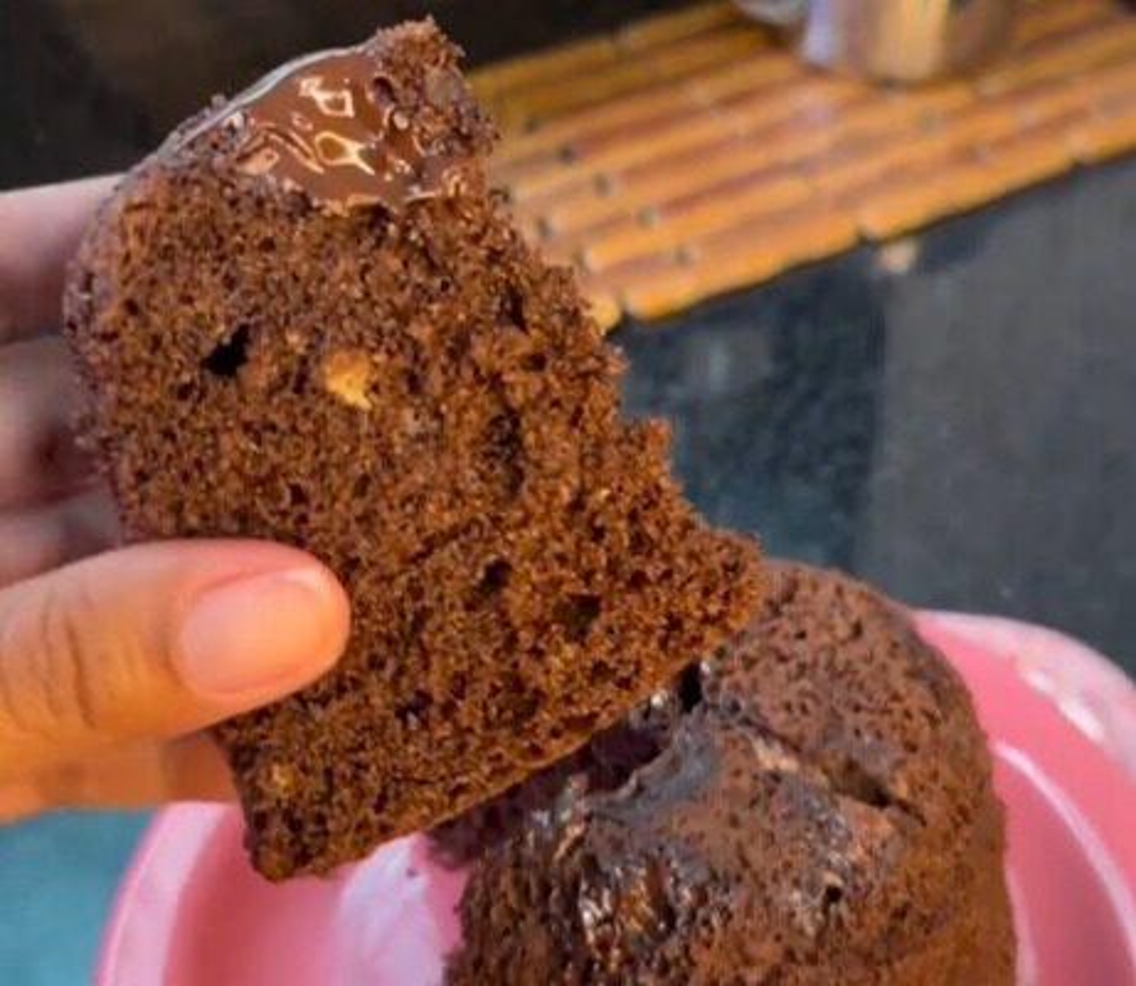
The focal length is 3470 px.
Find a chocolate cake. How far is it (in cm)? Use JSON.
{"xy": [393, 444], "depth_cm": 27.2}
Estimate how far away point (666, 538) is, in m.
0.278
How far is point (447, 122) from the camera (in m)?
0.275
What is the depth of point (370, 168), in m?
0.272
